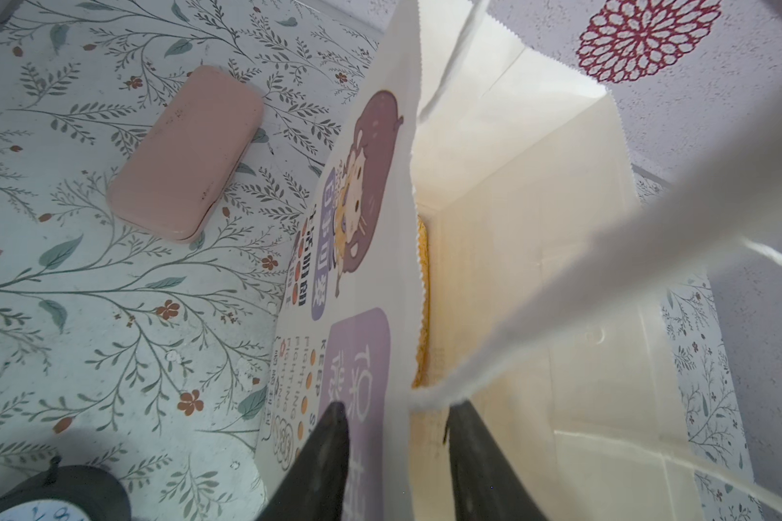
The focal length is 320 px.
What lateral correction lines the TCP up with the black alarm clock at [73, 494]? Tell me briefly.
20.7 cm left, roughly.
Along the tool's pointing axis, how far past the tip is the small pink case at [166, 188]? Answer in a sentence.
The small pink case at [166, 188] is 21.1 cm ahead.
How far forward, along the gripper's axis, is the black alarm clock at [73, 494] from the tips of the jaws? Tell me briefly.
5.5 cm.
I'm the arm. In my wrist camera, how far is the black alarm clock at [73, 494] above or below where I'm pointing? Tell me briefly.
Approximately 14.4 cm down.
Relative to the gripper, how far over to the left or right is the small pink case at [166, 188]? Tell me briefly.
From here, 20.1 cm left.
